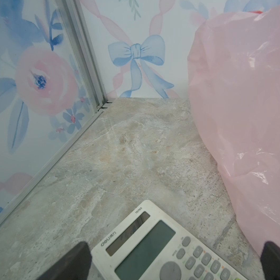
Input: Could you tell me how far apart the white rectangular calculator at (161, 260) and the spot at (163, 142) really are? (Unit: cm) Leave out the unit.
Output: 18.6
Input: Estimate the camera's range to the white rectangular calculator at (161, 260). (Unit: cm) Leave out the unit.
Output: 15.6
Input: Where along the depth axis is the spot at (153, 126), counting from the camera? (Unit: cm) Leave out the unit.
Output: 36.2
